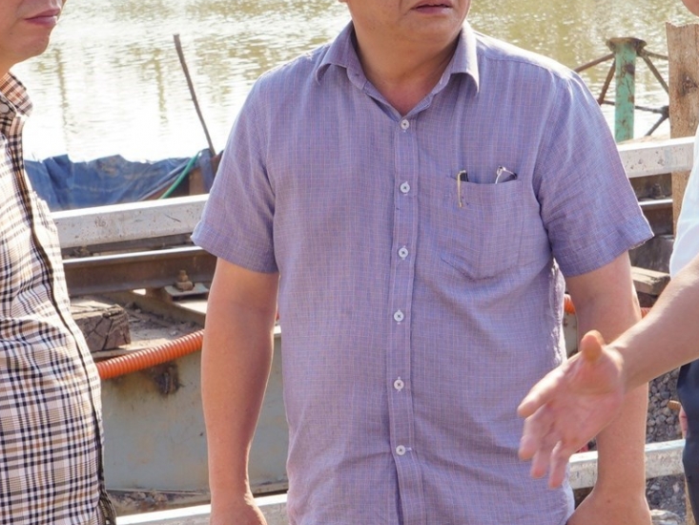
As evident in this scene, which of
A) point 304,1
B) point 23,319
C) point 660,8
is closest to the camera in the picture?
point 23,319

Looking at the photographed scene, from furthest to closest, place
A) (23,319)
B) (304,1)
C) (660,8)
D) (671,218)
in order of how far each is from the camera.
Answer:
(304,1) → (660,8) → (671,218) → (23,319)

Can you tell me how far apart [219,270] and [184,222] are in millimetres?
1308

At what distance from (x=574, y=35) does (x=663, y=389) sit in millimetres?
24340

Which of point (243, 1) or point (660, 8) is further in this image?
point (243, 1)

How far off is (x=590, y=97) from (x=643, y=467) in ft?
1.98

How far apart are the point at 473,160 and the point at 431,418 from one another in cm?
40

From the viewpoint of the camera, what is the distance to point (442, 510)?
2766 millimetres

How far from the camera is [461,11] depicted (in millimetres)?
2808

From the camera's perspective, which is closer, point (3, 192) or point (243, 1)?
point (3, 192)

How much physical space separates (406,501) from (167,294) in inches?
191

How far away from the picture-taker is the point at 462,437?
278cm

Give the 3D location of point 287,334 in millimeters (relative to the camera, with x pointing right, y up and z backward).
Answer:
(-99, -116, -2912)

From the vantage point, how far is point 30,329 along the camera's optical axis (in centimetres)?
275

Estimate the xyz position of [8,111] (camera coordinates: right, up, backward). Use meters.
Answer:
(-0.53, 0.24, -2.87)

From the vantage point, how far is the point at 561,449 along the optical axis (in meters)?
2.24

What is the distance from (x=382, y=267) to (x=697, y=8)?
1130 millimetres

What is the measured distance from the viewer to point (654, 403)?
26.6 feet

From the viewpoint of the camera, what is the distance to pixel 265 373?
309 centimetres

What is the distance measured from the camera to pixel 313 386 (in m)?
2.86

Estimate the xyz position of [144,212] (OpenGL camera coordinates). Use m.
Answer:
(-0.50, 0.12, -4.49)

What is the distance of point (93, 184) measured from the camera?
12496 mm

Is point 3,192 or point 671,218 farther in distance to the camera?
point 671,218
